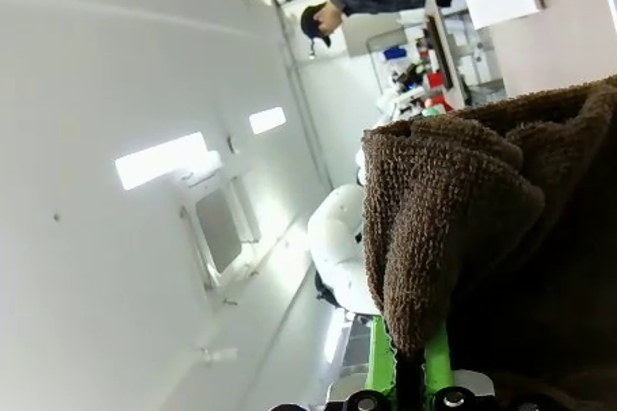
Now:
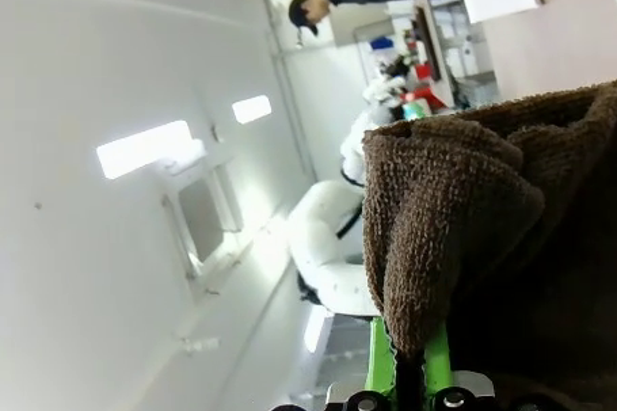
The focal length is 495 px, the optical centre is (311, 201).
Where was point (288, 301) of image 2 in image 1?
[306, 313]
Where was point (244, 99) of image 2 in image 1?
[260, 111]
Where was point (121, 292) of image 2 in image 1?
[139, 302]
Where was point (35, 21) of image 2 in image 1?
[50, 35]
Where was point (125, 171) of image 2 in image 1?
[140, 182]
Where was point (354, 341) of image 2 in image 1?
hidden
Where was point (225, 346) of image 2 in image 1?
[243, 356]
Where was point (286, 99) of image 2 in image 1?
[301, 110]
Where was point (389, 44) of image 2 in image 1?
[403, 53]
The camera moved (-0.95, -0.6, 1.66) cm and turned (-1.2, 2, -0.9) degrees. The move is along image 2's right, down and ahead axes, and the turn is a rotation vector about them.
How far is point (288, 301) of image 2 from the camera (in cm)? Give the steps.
Match in image 1: (306, 313)
Lens distortion: small
Without the rotation = (306, 313) rotated by (1.2, -2, 0.9) degrees = (287, 302)
Disparity in x = 287 - 288 = -1 px, too small to triangulate
Depth ~ 452.1 cm
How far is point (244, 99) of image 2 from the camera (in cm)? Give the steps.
Match in image 1: (260, 111)
Lens distortion: small
Without the rotation = (260, 111) rotated by (1.2, -2, 0.9) degrees = (244, 99)
Disparity in x = 244 - 244 = 0 px, too small to triangulate
Depth ~ 464.4 cm
